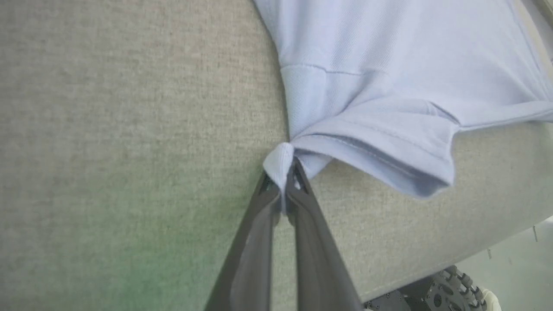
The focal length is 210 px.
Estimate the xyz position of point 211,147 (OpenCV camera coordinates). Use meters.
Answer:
(-0.030, 0.000, 0.099)

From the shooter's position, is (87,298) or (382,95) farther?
(382,95)

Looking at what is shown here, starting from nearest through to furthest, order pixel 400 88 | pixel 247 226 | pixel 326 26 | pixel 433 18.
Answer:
1. pixel 247 226
2. pixel 326 26
3. pixel 400 88
4. pixel 433 18

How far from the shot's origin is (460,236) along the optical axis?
170 mm

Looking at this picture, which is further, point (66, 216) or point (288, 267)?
point (288, 267)

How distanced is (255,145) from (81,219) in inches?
3.06

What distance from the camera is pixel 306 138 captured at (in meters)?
0.109

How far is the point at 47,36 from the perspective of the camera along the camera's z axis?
3.14 inches

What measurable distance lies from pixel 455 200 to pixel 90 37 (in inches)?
9.99

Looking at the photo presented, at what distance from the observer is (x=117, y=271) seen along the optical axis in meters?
0.083

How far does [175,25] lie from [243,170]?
0.076m

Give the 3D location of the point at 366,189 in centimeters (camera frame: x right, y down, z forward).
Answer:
(5.6, 2.6, 13.0)

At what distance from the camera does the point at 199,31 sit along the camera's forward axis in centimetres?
10.2

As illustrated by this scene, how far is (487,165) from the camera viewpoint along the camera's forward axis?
0.186m

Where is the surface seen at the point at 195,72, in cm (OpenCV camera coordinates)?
(-3.8, -3.6, 9.9)

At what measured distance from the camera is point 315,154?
0.358ft

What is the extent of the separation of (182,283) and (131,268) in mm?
22

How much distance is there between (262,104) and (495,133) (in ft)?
0.782

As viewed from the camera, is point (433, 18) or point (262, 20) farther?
point (433, 18)

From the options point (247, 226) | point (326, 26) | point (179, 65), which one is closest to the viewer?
point (247, 226)

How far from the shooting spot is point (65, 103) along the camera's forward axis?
0.080 meters

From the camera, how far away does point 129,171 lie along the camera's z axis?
8.7 cm

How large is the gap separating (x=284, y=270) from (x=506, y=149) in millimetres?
257
